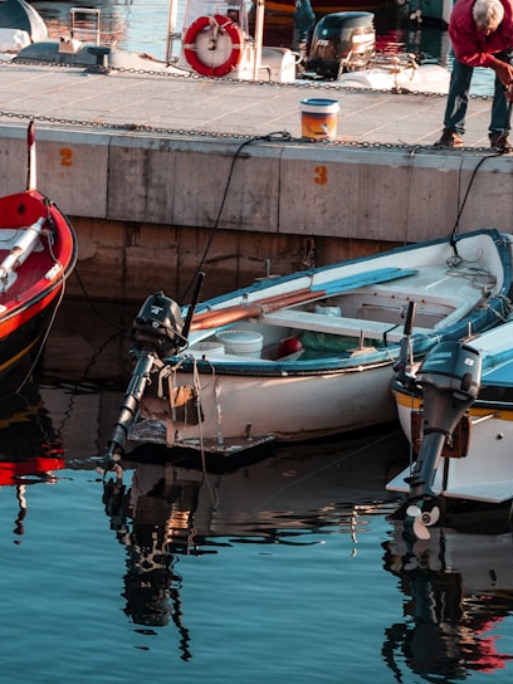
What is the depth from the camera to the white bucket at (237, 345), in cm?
1407.0
